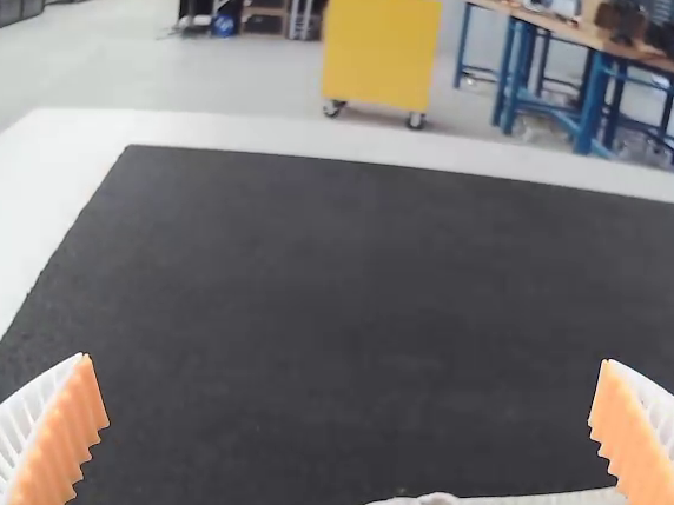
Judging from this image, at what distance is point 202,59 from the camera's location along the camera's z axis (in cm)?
490.0

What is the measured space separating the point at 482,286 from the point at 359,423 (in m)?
0.24

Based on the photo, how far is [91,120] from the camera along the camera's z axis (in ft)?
3.09

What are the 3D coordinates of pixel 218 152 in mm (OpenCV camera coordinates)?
(-158, -134, 849)

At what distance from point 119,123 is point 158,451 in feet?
2.31

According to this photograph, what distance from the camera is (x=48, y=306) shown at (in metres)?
0.48

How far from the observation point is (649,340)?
0.54 m

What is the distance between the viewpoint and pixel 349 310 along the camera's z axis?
0.53 m

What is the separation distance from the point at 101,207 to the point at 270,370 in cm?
32.1

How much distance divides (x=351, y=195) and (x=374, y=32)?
9.342 ft

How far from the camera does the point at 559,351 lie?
1.663ft

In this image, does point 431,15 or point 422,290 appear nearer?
point 422,290

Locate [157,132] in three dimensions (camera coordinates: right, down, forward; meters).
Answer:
(-0.264, -0.177, 0.908)

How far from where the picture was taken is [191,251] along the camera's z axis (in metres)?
0.59

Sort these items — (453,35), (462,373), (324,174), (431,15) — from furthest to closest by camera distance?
(453,35)
(431,15)
(324,174)
(462,373)

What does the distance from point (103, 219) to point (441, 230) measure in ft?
1.19

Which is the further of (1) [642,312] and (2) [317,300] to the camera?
(1) [642,312]

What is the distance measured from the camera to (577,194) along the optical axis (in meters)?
0.89

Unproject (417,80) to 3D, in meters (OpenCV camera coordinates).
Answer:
(0.439, -0.946, 3.445)

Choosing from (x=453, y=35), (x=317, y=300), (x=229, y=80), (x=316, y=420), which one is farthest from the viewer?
(x=453, y=35)

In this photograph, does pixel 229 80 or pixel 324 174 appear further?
pixel 229 80

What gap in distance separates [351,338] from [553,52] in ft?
18.19

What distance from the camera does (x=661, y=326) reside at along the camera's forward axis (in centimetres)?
56.4
